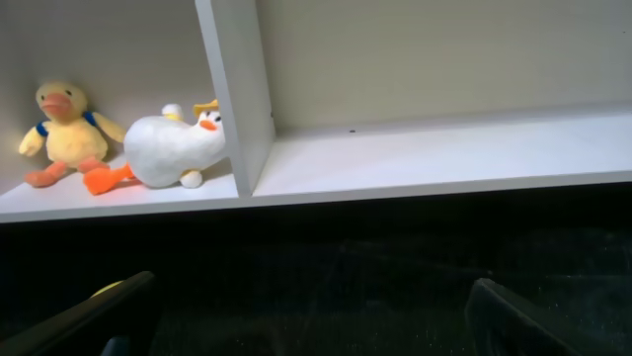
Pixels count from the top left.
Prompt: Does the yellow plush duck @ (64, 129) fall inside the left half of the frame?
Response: yes

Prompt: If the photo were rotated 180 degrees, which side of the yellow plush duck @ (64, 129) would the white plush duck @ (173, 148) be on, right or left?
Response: left

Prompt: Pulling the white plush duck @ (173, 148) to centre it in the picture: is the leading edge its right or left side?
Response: right

